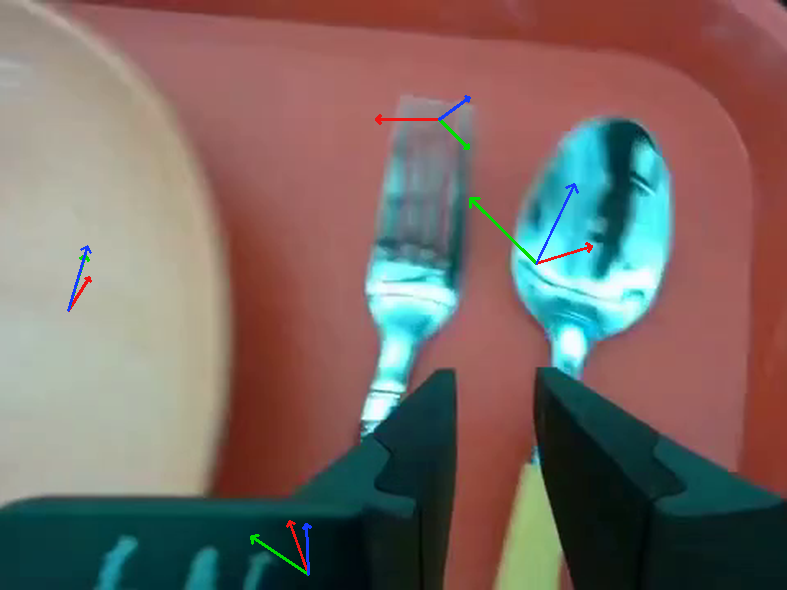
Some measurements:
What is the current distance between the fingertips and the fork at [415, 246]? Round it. about 5 cm
